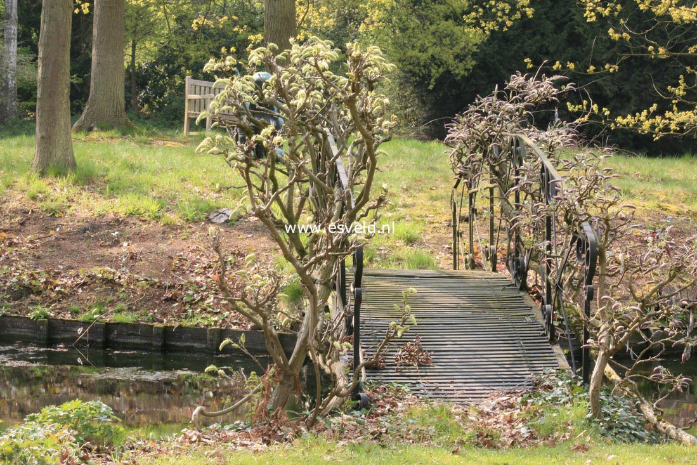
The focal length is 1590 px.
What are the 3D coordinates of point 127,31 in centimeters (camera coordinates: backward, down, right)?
(-4408, -558, -612)

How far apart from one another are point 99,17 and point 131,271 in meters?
11.7

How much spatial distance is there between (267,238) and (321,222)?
10.4 metres

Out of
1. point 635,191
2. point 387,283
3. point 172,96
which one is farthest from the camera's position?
point 172,96

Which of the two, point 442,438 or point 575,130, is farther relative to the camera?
point 575,130

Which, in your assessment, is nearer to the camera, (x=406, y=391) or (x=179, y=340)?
(x=406, y=391)

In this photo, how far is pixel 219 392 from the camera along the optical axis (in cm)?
1625

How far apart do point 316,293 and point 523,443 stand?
5.63 ft

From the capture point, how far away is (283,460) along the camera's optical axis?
30.3 feet

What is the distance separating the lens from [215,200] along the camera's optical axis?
24.7 metres

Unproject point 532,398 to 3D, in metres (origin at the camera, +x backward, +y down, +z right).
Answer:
(-12.05, 1.25, 1.39)

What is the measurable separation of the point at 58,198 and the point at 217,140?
14356 mm

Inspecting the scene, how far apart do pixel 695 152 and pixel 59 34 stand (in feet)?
65.2

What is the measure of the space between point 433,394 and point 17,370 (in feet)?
20.2

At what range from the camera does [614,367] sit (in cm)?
1801

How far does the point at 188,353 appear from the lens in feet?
62.6

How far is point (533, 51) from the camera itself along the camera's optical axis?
3742 cm

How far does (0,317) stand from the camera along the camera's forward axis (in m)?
19.6

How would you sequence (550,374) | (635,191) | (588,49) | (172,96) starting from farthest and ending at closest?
(172,96)
(588,49)
(635,191)
(550,374)

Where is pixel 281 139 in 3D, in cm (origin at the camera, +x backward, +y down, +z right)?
(-970, -56, -41)

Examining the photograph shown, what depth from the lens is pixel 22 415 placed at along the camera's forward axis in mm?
14028

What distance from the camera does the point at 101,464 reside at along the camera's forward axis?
9.85 m

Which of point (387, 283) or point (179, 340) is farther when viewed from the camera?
point (179, 340)
